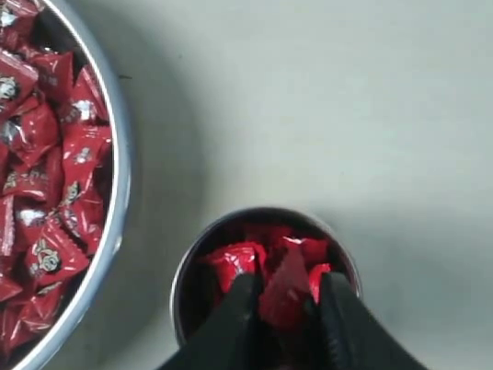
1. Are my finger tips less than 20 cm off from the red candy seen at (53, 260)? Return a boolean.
True
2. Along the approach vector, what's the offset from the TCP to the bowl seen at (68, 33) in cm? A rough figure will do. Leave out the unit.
13
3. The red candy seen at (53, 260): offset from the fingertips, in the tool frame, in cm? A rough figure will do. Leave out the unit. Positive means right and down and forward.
(-11, 3, 9)
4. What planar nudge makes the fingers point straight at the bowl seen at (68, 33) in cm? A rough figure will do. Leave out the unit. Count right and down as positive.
(-10, -6)
